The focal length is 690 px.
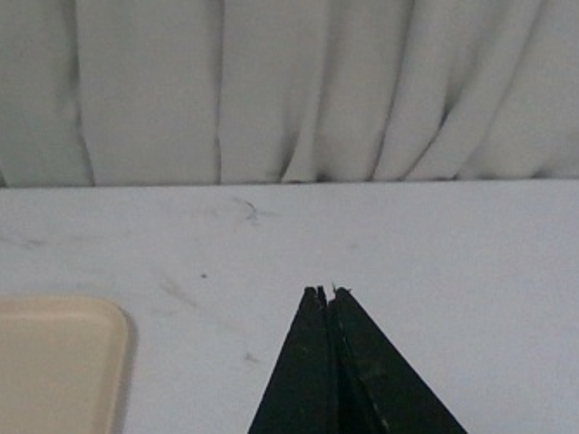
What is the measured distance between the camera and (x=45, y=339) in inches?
16.67

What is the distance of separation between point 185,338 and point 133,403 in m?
0.055

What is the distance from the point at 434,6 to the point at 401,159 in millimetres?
140

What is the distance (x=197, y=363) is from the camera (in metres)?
0.417

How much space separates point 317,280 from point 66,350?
16.9cm

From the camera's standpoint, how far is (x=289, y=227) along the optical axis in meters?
0.521

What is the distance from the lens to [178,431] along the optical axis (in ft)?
1.248

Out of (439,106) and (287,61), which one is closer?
(287,61)

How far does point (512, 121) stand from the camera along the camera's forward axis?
20.68 inches

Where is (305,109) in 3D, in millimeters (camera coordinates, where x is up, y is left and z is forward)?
(78, -11, 497)

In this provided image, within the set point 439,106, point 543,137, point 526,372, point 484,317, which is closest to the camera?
point 526,372

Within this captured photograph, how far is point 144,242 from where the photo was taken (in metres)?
0.500

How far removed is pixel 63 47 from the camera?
0.441 metres

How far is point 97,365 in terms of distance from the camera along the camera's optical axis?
1.345 feet

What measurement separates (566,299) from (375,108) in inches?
7.19

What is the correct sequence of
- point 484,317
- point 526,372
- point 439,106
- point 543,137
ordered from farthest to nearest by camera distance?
point 543,137, point 439,106, point 484,317, point 526,372

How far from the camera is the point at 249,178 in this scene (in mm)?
554

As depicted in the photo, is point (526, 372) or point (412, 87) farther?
point (412, 87)

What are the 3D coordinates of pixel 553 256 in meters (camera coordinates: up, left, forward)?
(-0.027, -0.188, 0.508)

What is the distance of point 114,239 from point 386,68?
0.759 ft

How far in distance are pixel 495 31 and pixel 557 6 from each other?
4.4 cm

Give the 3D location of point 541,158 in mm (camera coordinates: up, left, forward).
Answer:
(48, -200, 559)
